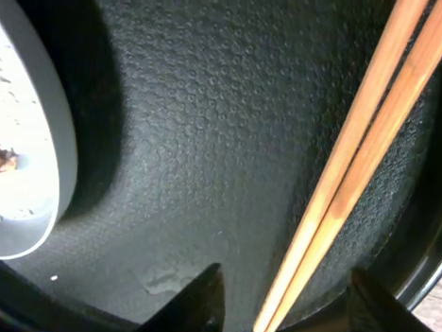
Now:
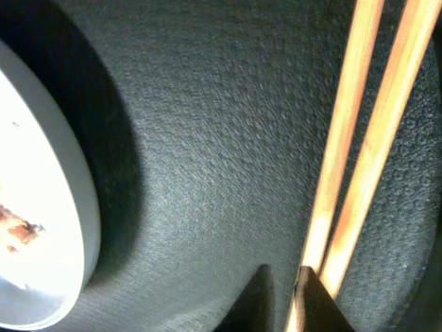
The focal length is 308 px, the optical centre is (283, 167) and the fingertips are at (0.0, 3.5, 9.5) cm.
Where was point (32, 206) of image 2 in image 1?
[5, 130]
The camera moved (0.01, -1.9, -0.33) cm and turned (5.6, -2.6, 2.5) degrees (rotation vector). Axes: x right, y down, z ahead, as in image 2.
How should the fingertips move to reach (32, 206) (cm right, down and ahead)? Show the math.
Same point in image 1: (5, 130)
Lens distortion: small
Without the rotation = (5, 130) rotated by (-5.6, 2.6, -2.5) degrees = (30, 172)
Disparity in y = 172 - 206 = -34 px
Pixels from centre = 172 - 167 = 5 px
Depth = (focal length * move down - pixels from centre * move ahead) / disparity = (308 * (-1.9) - 5 * (-0.33)) / (-34) = (-585.2 - (-1.65)) / (-34) = -583.55 / (-34) = 17.2 cm
Right of the camera ≈ -14.2 cm
Down from the camera ≈ 2.2 cm
From the fingertips = (right, down, depth) - fingertips = (-14.2, 2.2, 17.2) - (0.0, 3.5, 9.5) = (-14.2, -1.3, 7.7) cm
Between the fingers? no
